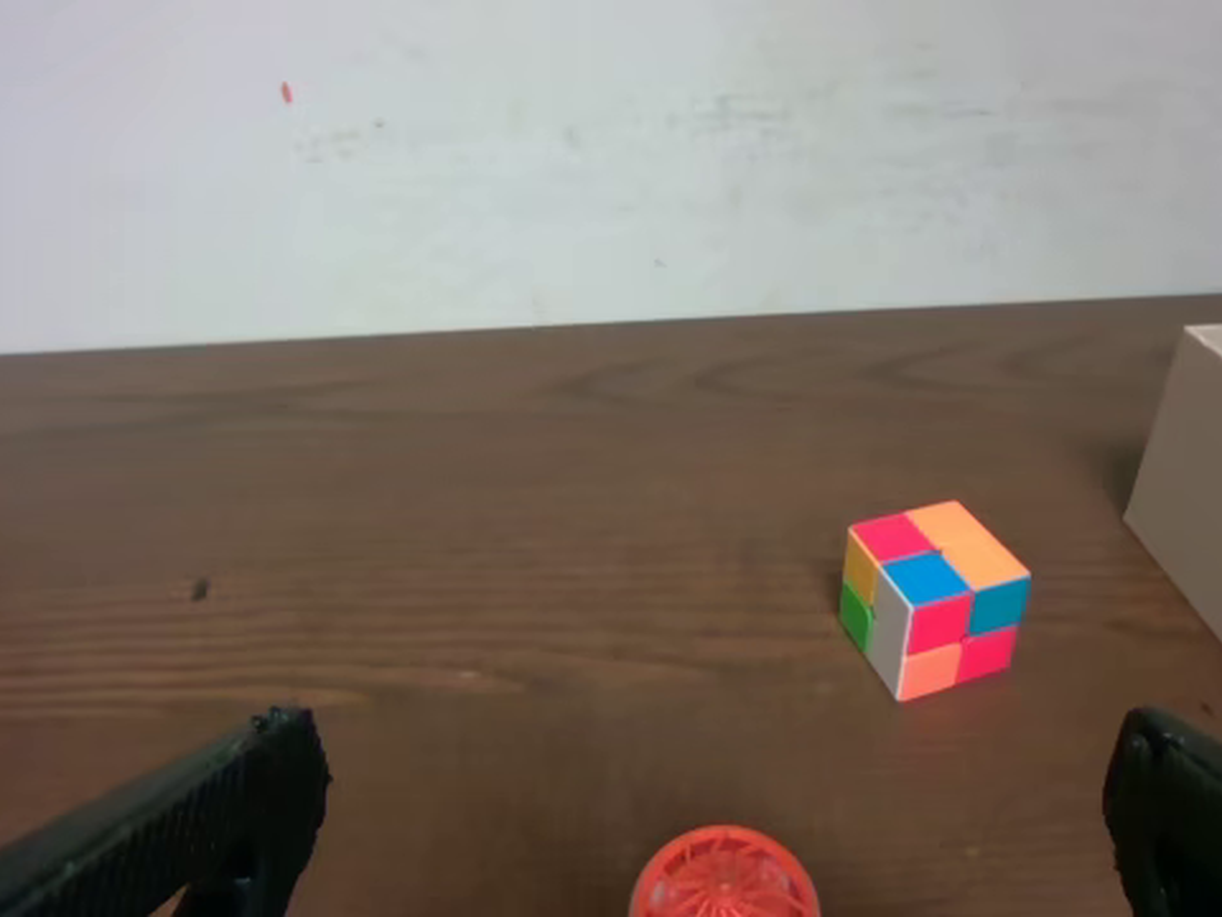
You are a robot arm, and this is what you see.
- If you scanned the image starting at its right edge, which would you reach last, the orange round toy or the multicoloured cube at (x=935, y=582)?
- the orange round toy
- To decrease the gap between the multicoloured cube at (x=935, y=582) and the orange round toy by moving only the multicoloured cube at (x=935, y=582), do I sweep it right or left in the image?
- left
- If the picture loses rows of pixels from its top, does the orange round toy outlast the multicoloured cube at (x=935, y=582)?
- yes
